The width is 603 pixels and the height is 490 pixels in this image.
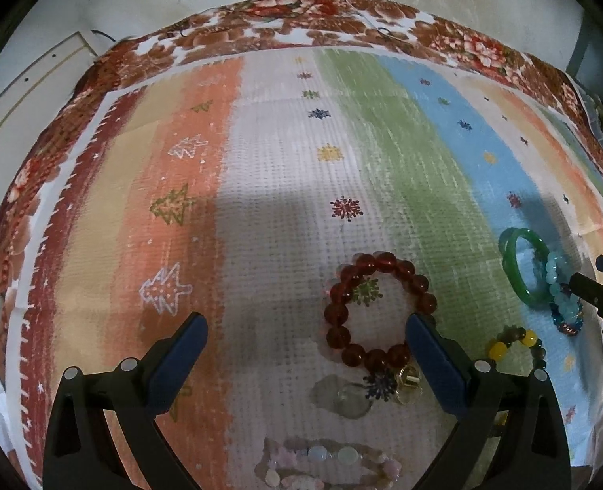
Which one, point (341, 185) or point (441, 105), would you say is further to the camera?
point (441, 105)

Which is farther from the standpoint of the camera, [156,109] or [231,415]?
[156,109]

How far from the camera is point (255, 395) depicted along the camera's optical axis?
0.114m

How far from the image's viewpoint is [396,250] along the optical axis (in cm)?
15.5

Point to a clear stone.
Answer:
(344, 395)

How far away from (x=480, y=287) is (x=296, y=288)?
0.435 ft

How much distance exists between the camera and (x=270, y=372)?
121mm

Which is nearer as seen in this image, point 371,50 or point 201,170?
point 201,170

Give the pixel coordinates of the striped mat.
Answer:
(262, 183)

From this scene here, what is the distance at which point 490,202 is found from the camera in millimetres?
175

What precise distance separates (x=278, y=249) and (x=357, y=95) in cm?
21.9

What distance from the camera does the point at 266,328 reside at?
0.437 ft

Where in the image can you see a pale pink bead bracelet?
(330, 471)

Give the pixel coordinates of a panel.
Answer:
(33, 85)

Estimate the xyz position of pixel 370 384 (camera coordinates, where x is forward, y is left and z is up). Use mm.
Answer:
(116, -38, -78)

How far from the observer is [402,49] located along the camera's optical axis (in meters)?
0.375

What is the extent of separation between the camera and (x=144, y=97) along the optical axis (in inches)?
11.23

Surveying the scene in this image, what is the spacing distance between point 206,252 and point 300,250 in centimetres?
6.4

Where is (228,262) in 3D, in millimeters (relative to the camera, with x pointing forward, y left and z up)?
(153, 47, -11)

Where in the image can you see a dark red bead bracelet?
[376,307]

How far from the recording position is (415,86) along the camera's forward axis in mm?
274

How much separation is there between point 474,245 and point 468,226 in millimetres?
18

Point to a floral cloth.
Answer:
(302,21)
